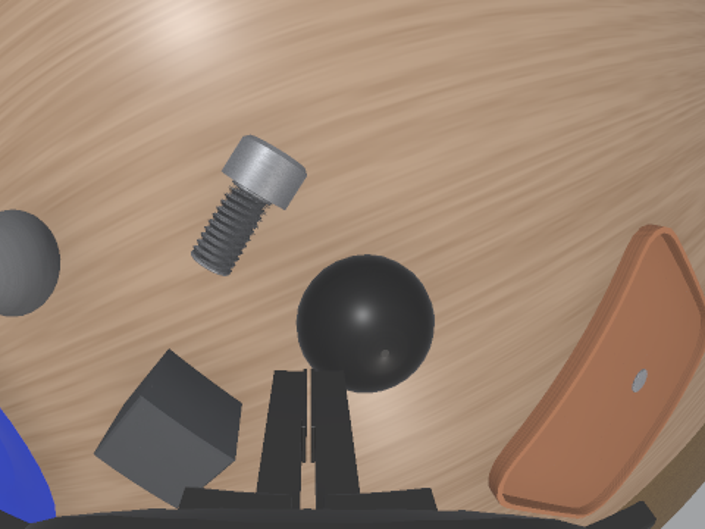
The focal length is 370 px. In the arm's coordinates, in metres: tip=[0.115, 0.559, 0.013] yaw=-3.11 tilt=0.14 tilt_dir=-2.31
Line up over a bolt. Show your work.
Bolt: at (244, 206)
Going straight down, the gripper lands at: (292, 297)
Gap right in the image: about -0.020 m
Gap up in the image: about 0.045 m
Image right, in the arm's axes = (cos(yaw), sin(yaw)) = (cos(-3.11), sin(-3.11)) = (-1.000, -0.032)
Image up, in the arm's axes = (-sin(yaw), cos(yaw)) = (0.032, -1.000)
Move = gap right * image right + gap up * image up = -0.020 * (-1.000, -0.032) + 0.045 * (0.032, -1.000) = (0.021, -0.044) m
New position = tip + move = (0.115, 0.559) + (0.021, -0.044) = (0.136, 0.515) m
Distance to move = sqrt(0.021^2 + (-0.044)^2) = 0.049 m
Lined up to begin with (within 0.02 m)? 0.049 >= 0.02, so no
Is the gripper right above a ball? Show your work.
Ball: at (366, 322)
Going straight down, the gripper lands at: (292, 297)
Gap right in the image: about 0.022 m
Gap up in the image: about 0.007 m (as if seen from straight overhead; perspective puts the point's pixel below the landing spot)
Image right, in the arm's axes = (cos(yaw), sin(yaw)) = (cos(-3.11), sin(-3.11)) = (-1.000, -0.032)
Image up, in the arm's axes = (-sin(yaw), cos(yaw)) = (0.032, -1.000)
Move = gap right * image right + gap up * image up = 0.022 * (-1.000, -0.032) + 0.007 * (0.032, -1.000) = (-0.022, -0.008) m
New position = tip + move = (0.115, 0.559) + (-0.022, -0.008) = (0.093, 0.551) m
Distance to move = sqrt((-0.022)^2 + (-0.008)^2) = 0.023 m
Lined up (within 0.02 m)? 0.023 >= 0.02, so no
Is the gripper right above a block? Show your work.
Block: at (174, 431)
Going straight down, the gripper lands at: (292, 297)
Gap right in the image: about -0.050 m
Gap up in the image: about -0.042 m
Image right, in the arm's axes = (cos(yaw), sin(yaw)) = (cos(-3.11), sin(-3.11)) = (-1.000, -0.032)
Image up, in the arm's axes = (-sin(yaw), cos(yaw)) = (0.032, -1.000)
Move = gap right * image right + gap up * image up = -0.050 * (-1.000, -0.032) + (-0.042) * (0.032, -1.000) = (0.049, 0.044) m
New position = tip + move = (0.115, 0.559) + (0.049, 0.044) = (0.164, 0.603) m
Distance to move = sqrt(0.049^2 + 0.044^2) = 0.066 m
Lined up (within 0.02 m)? 0.066 >= 0.02, so no
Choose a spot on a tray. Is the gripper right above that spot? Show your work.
Tray: at (604, 394)
Going straight down, the gripper lands at: (292, 297)
Gap right in the image: about 0.245 m
Gap up in the image: about -0.093 m
Image right, in the arm's axes = (cos(yaw), sin(yaw)) = (cos(-3.11), sin(-3.11)) = (-1.000, -0.032)
Image up, in the arm's axes = (-sin(yaw), cos(yaw)) = (0.032, -1.000)
Move = gap right * image right + gap up * image up = 0.245 * (-1.000, -0.032) + (-0.093) * (0.032, -1.000) = (-0.248, 0.085) m
New position = tip + move = (0.115, 0.559) + (-0.248, 0.085) = (-0.133, 0.644) m
Distance to move = sqrt((-0.248)^2 + 0.085^2) = 0.262 m
Lined up (within 0.02 m)? 0.262 >= 0.02, so no
